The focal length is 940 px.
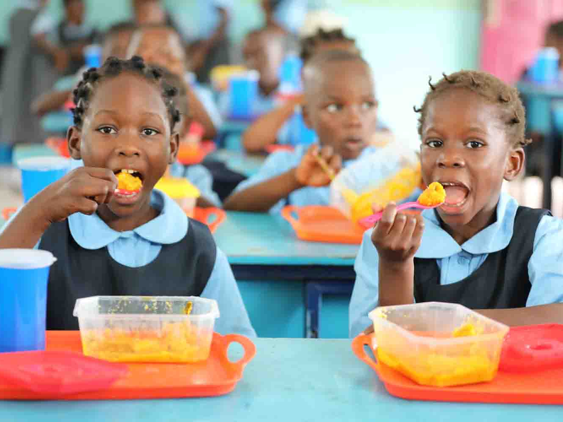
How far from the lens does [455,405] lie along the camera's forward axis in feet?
3.61

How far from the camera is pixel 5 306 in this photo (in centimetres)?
116

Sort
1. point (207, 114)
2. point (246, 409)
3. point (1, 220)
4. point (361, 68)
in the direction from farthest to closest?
point (207, 114)
point (361, 68)
point (1, 220)
point (246, 409)

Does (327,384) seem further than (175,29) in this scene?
No

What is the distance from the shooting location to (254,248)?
2068 mm

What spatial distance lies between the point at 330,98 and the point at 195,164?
1.82 ft

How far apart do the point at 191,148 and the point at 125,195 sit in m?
1.48

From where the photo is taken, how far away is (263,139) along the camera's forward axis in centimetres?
379

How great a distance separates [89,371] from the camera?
1.09 meters

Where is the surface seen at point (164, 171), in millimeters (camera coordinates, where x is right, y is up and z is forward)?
(-214, 72, 1717)

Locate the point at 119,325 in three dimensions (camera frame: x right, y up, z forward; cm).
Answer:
(-21, -15, 119)

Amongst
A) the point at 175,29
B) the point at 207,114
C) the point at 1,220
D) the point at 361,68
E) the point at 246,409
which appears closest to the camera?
the point at 246,409

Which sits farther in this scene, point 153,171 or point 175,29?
point 175,29

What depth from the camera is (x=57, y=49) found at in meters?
6.77

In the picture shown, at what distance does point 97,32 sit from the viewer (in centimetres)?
715

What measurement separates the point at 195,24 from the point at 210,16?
14 cm

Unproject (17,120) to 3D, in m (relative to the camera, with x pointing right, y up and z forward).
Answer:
(-1.92, 0.66, 6.82)

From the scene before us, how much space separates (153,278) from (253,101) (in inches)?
126

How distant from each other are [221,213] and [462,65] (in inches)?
236

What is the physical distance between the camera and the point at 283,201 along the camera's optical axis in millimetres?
2727

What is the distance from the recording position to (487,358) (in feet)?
3.73

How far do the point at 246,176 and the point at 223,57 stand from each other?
436 centimetres

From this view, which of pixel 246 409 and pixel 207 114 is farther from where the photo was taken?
pixel 207 114
